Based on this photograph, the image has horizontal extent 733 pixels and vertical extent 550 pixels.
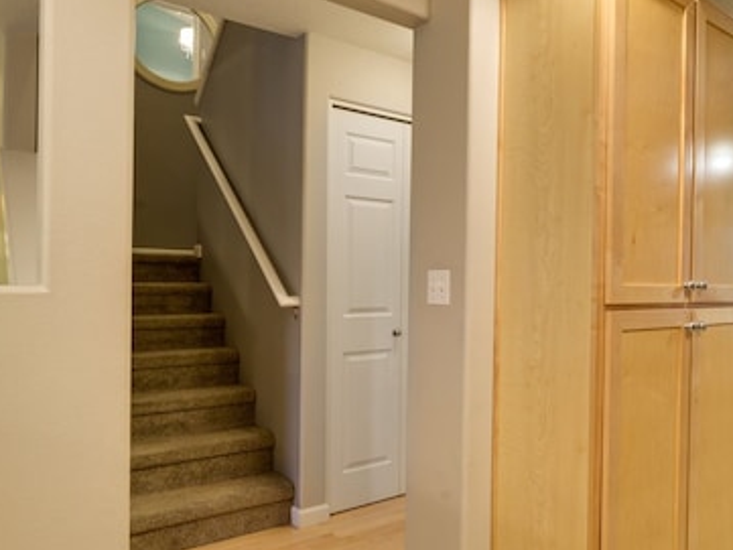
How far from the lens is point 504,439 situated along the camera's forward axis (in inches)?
71.4

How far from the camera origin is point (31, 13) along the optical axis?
9.94 ft

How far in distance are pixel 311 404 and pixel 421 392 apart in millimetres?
1090

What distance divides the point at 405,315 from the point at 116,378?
6.33 feet

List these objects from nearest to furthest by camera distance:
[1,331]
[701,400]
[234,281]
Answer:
[1,331] < [701,400] < [234,281]

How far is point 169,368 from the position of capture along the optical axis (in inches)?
133

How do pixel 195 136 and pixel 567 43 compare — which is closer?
pixel 567 43

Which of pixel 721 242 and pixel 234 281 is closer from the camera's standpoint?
pixel 721 242

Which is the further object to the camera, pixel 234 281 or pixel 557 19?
pixel 234 281

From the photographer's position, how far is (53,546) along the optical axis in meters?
1.48

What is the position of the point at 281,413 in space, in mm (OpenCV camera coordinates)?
(-415, 726, 3101)

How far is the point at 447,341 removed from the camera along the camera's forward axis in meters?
1.87

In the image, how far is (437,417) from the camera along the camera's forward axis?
190 cm

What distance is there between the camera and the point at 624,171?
1.56 meters

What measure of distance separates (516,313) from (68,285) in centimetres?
120

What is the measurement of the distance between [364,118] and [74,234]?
192cm

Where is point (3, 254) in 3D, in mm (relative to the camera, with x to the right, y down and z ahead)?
(-1744, -86, 3248)

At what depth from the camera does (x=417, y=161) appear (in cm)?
203

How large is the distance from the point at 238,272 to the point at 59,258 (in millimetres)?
2225

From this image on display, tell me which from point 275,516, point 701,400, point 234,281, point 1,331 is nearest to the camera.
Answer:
point 1,331

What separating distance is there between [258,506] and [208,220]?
2149mm

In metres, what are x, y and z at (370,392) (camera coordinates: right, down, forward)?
(0.04, 0.64, 3.15)

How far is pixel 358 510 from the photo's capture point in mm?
3054
